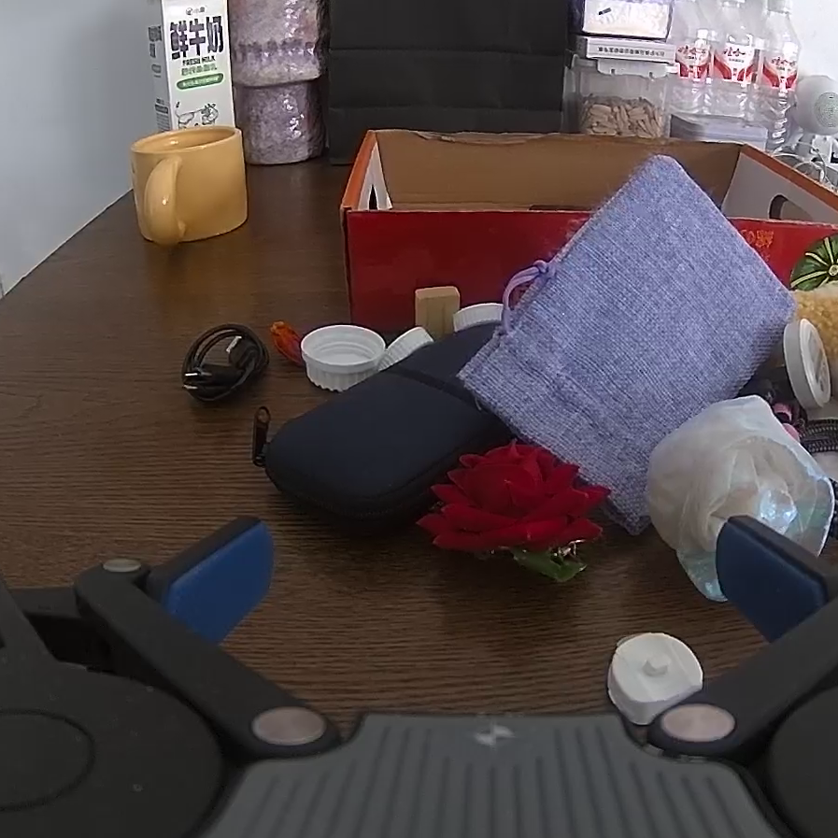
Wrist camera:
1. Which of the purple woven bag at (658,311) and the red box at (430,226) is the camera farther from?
The red box is the farther one.
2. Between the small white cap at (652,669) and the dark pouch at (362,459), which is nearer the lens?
That would be the small white cap.
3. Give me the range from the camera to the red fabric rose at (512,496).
Close to 21 centimetres.
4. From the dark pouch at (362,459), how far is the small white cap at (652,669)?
Straight line: 12 centimetres.
